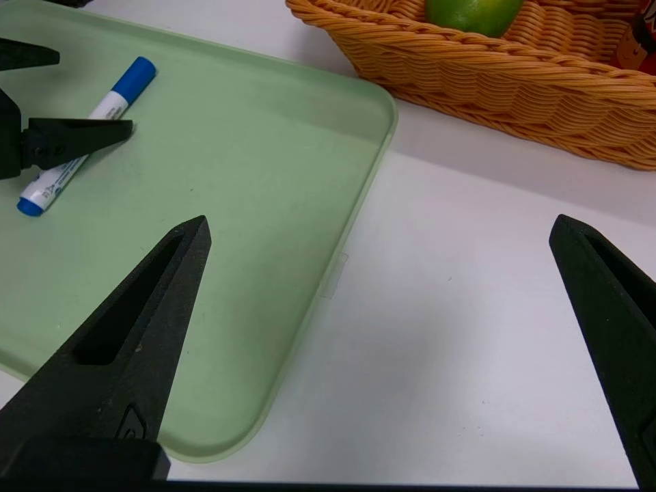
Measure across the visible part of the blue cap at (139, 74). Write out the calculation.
True size ~ 3.6 cm
Edge pixels: (122, 96), (150, 61)
Size in pixels = sqrt((150 - 122)**2 + (96 - 61)**2) = 45 px
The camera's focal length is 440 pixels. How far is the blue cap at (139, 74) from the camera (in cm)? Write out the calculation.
Depth = focal length * true size / size in pixels = 440 * 3.6 / 45 = 35.2 cm
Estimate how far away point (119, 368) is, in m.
0.072
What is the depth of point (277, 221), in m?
0.288
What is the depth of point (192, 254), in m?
0.106
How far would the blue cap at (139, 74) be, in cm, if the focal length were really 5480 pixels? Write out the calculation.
Depth = focal length * true size / size in pixels = 5480 * 3.6 / 45 = 438.4 cm
